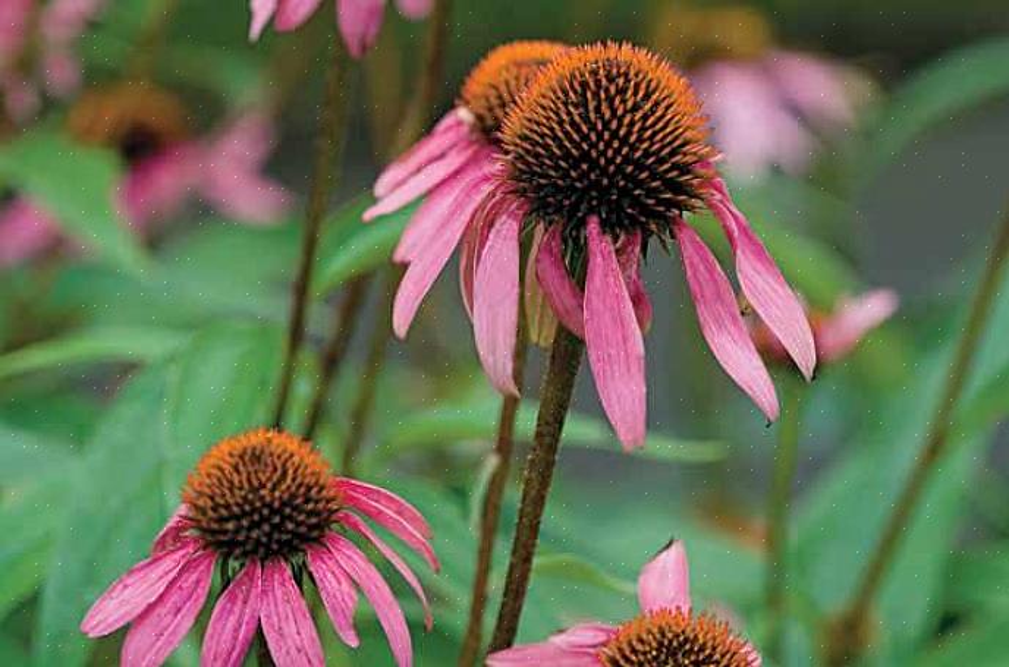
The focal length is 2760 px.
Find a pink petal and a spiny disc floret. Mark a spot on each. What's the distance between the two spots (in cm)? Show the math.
Pink petal: pixel (615, 342), depth ≈ 42.1 cm
Spiny disc floret: pixel (609, 139), depth ≈ 45.7 cm
Gap in the image plane ≈ 3.3 cm
Depth gap = 45.7 - 42.1 = 3.6 cm
Total distance = √(gap in the image plane² + depth gap²) = √(3.3² + 3.6²) = 4.9 cm
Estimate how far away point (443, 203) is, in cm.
45.7
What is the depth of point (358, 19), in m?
0.52
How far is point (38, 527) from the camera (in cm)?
53.8
